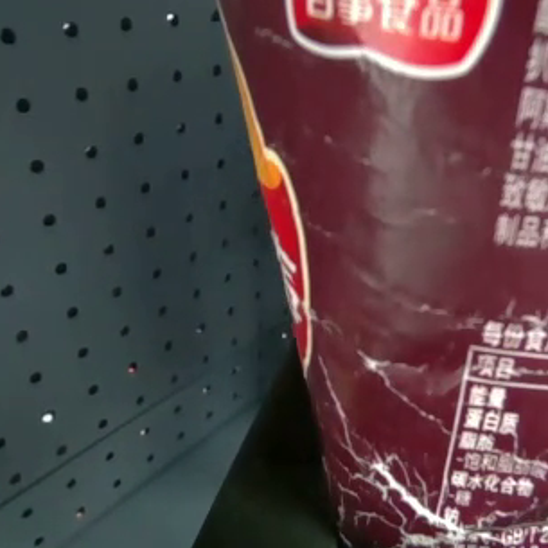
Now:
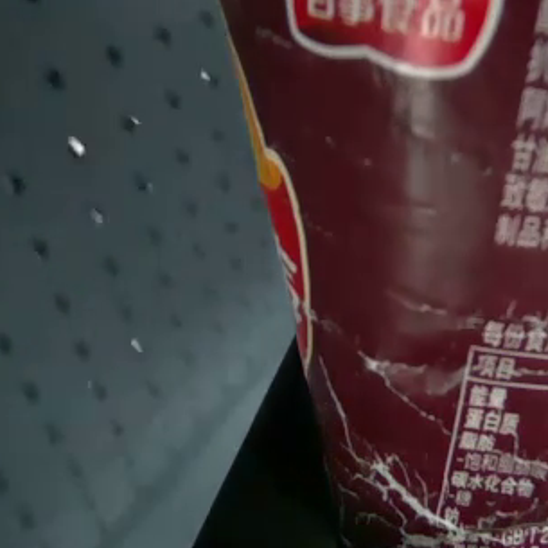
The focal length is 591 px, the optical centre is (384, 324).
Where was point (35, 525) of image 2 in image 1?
[174, 392]
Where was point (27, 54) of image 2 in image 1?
[234, 109]
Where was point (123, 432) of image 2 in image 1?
[232, 353]
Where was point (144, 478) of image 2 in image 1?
[237, 396]
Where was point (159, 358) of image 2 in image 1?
[262, 311]
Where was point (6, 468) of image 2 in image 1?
[171, 343]
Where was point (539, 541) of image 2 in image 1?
on the gripper
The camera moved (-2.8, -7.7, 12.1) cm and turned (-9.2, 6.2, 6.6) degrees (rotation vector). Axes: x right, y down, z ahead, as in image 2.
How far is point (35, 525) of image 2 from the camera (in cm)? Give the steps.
In image 1: (174, 392)
Lens distortion: too large to triangulate
Estimated depth ~ 22.8 cm
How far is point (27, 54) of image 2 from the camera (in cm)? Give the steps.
In image 1: (234, 109)
Lens distortion: too large to triangulate
Estimated depth ~ 17.0 cm
